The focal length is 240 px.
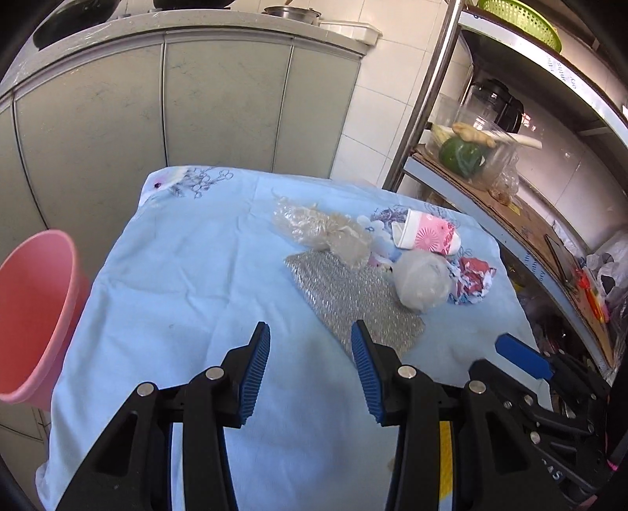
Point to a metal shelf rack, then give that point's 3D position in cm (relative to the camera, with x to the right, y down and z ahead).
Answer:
(485,217), at (35.9, -10.2, 40.1)

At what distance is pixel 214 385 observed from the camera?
0.070 meters

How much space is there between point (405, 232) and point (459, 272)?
3.19 inches

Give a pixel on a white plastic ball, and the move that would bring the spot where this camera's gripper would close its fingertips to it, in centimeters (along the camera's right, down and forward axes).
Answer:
[422,283], offset (9.6, -2.1, 6.4)

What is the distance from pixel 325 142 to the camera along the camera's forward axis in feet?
3.187

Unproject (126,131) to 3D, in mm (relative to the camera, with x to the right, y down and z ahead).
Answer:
(-448, -326, 381)

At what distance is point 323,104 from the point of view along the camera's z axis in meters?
0.790

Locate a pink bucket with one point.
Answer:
(35, 315)

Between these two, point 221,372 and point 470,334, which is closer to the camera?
point 221,372

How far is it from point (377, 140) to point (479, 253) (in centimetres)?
78.4

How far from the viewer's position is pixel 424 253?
202 mm

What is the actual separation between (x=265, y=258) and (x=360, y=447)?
0.601 feet

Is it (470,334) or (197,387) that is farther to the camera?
(470,334)

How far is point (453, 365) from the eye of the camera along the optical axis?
18.9 centimetres

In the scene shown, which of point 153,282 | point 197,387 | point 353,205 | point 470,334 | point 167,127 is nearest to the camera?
point 197,387

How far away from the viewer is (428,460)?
1.59 inches

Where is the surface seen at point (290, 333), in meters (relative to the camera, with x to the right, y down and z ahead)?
(-0.017, 0.052, 0.185)

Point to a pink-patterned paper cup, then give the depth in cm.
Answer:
(428, 236), 27.0 cm

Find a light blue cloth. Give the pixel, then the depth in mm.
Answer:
[177, 275], 193 mm

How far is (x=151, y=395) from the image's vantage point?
0.197ft

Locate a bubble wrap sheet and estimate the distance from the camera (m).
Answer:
(353, 299), 0.208 m

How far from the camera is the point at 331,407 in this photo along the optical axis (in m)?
0.152

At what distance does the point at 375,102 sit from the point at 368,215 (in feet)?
2.658
